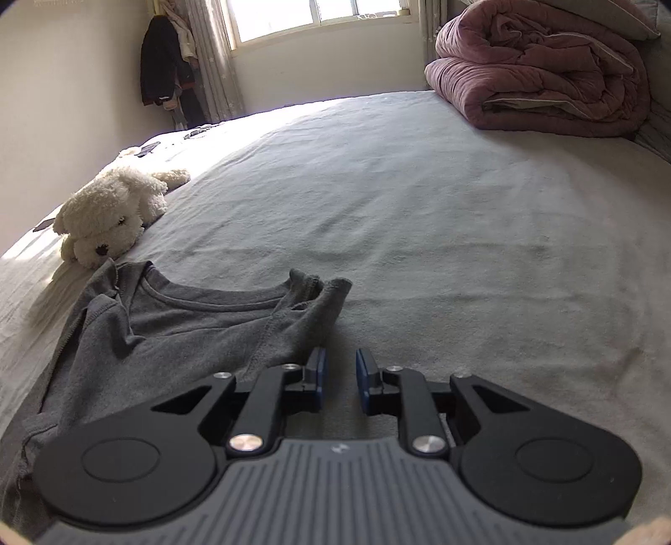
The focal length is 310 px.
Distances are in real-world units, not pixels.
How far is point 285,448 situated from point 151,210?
1.581ft

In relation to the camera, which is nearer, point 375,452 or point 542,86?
point 375,452

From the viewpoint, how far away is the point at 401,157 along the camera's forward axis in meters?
0.43

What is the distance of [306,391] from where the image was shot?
0.09 metres

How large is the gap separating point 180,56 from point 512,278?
2560 mm

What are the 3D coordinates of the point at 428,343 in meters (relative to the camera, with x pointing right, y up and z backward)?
(0.055, -0.039, -0.178)

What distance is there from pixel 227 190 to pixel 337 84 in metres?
1.96

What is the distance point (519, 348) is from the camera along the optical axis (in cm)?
15.9

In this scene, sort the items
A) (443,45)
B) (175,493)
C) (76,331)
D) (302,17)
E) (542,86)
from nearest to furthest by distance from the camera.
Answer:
(175,493) → (76,331) → (542,86) → (443,45) → (302,17)

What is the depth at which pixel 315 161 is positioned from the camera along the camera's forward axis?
0.48 metres

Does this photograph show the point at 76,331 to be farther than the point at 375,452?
Yes

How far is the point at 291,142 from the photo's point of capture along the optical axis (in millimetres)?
625

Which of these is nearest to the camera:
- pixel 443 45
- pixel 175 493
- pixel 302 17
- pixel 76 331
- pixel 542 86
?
pixel 175 493

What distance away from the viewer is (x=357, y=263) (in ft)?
0.82

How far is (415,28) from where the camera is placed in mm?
1552

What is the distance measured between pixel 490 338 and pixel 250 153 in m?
0.61

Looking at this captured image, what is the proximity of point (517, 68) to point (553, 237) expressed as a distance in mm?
479

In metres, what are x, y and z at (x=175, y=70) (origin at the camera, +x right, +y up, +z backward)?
(-1.199, 1.549, -1.706)

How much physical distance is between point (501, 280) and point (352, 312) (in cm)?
11.1

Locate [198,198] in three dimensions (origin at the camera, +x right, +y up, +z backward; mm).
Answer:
(-224, 130, -461)

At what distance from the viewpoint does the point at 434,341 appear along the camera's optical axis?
0.18 meters

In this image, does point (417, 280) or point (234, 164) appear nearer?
point (417, 280)

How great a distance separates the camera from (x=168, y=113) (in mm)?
2083
